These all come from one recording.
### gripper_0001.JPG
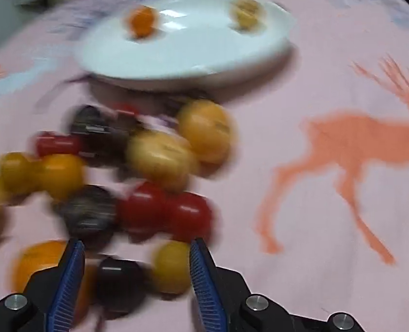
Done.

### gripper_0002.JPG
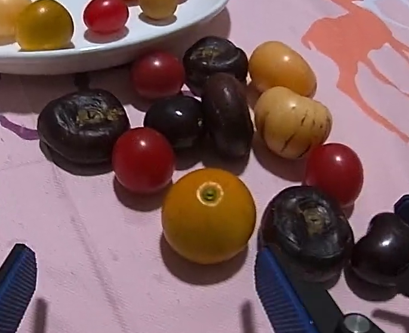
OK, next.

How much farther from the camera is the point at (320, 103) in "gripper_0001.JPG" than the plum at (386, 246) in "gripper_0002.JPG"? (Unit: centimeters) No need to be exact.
10
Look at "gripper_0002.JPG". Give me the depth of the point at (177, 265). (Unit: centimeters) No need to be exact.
15
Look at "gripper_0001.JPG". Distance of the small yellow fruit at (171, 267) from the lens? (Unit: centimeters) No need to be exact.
14
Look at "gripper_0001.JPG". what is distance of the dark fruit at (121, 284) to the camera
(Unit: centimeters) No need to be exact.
13
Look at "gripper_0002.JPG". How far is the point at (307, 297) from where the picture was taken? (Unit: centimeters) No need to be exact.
9
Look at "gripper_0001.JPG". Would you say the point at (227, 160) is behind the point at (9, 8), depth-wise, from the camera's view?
No.
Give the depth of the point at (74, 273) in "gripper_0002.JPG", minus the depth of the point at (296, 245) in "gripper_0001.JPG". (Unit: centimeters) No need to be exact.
-2
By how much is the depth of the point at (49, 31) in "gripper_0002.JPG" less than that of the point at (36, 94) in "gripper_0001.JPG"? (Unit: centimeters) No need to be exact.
13
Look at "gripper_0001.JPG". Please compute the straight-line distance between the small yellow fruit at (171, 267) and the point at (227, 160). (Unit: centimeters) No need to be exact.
10
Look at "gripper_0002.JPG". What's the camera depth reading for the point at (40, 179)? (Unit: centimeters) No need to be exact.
17
